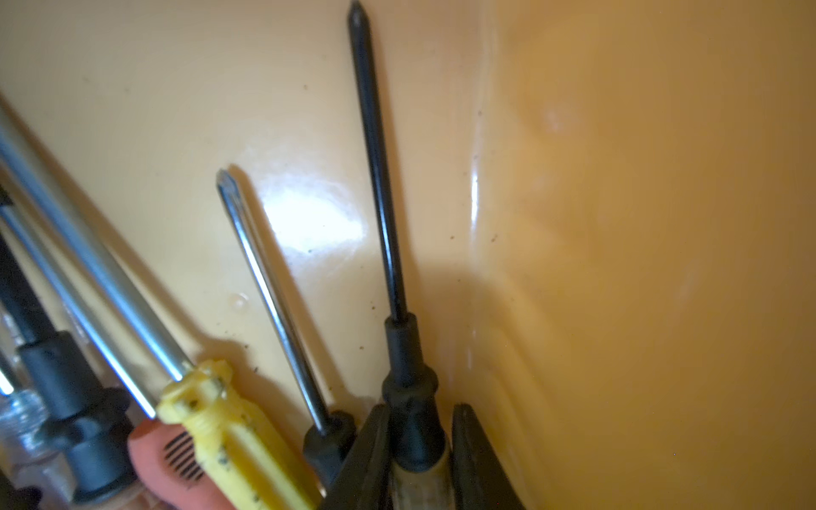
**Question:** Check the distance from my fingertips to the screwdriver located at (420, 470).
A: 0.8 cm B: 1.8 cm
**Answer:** B

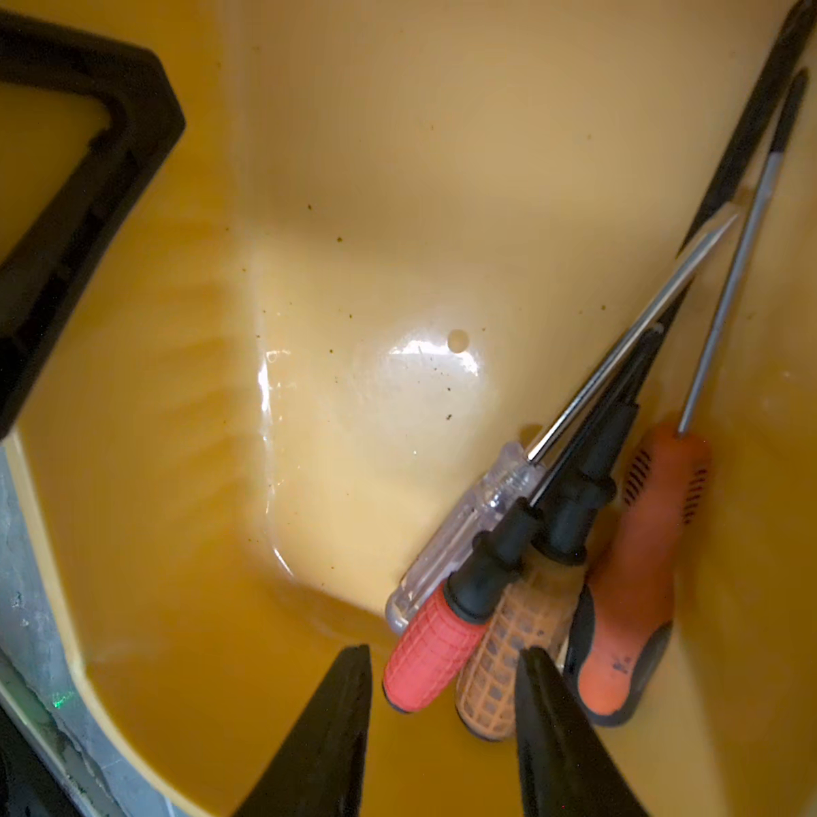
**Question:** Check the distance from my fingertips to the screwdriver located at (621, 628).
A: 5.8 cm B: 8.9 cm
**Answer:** A

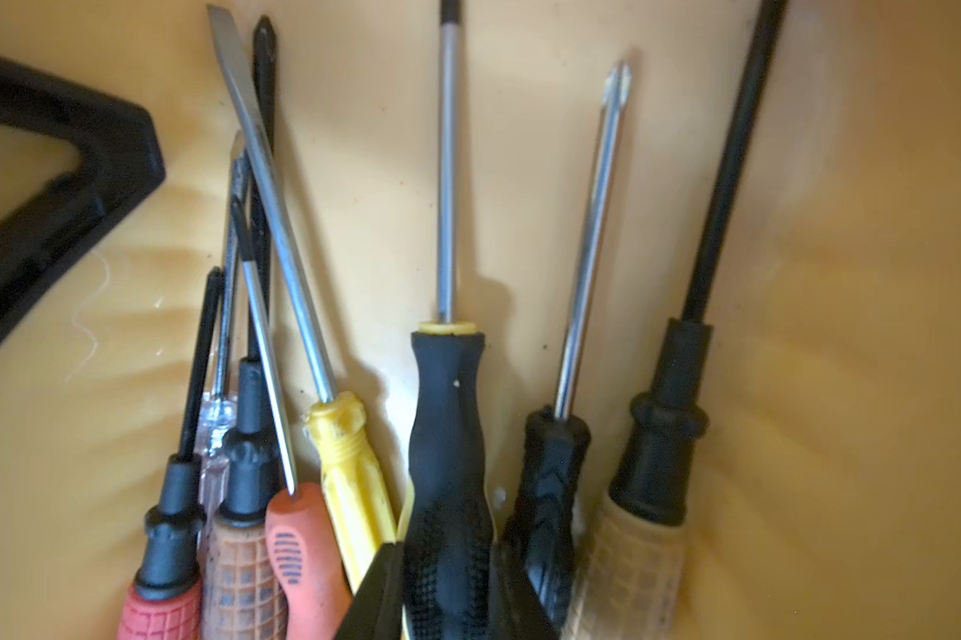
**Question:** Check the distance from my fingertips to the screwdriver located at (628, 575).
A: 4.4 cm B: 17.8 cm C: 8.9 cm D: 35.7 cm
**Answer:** A

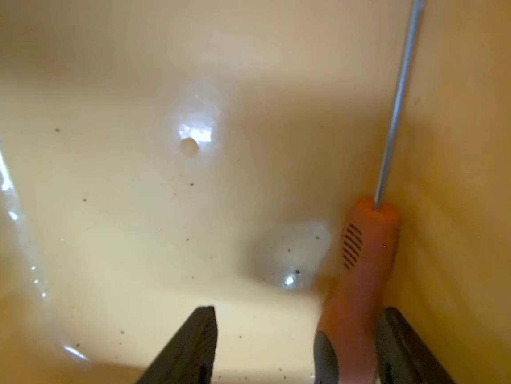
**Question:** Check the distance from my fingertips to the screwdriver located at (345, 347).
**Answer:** 2.6 cm

